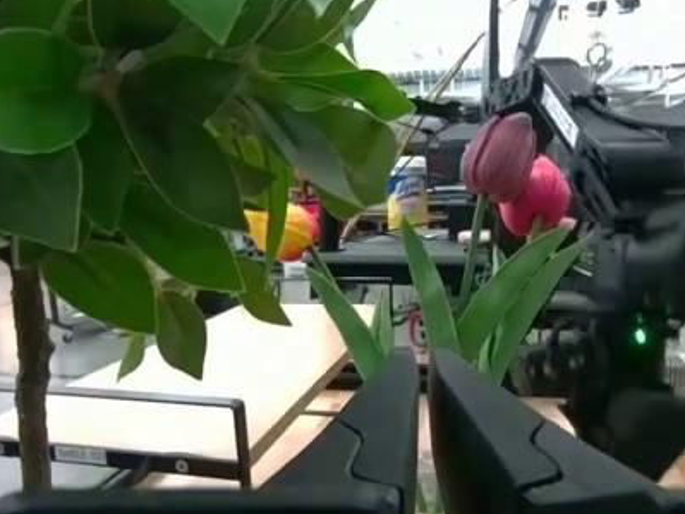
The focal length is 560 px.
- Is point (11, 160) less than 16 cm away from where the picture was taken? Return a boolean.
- true
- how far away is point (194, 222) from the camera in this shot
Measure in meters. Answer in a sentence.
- Point (194, 222) has a depth from the camera of 0.106 m.
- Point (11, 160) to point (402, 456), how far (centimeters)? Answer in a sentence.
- The straight-line distance between point (11, 160) and point (402, 456) is 6.8 cm.
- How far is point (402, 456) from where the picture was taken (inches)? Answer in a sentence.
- Point (402, 456) has a depth from the camera of 2.5 in.
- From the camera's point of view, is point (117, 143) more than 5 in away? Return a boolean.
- false
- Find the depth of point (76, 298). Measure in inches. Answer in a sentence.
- The camera is separated from point (76, 298) by 4.6 in.
